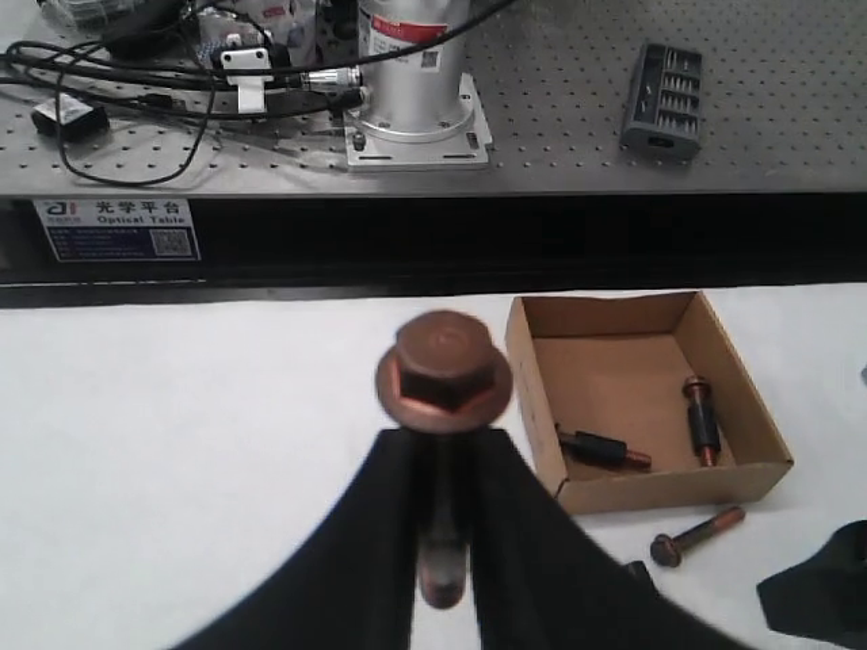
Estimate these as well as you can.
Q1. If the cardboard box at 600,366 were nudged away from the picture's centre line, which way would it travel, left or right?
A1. right

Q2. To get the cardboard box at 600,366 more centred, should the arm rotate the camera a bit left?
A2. no

